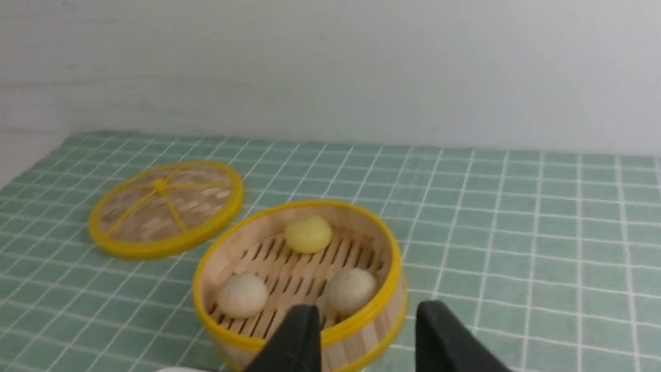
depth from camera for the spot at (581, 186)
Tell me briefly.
The camera is separated from the spot at (581, 186) by 71 centimetres.

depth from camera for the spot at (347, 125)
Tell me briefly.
The camera is separated from the spot at (347, 125) by 89 centimetres.

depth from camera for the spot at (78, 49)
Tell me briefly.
The camera is separated from the spot at (78, 49) by 99 centimetres.

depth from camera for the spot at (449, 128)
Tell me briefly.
The camera is separated from the spot at (449, 128) by 83 centimetres.

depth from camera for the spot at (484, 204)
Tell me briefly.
The camera is separated from the spot at (484, 204) by 72 centimetres.

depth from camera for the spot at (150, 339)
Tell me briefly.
The camera is separated from the spot at (150, 339) by 63 centimetres.

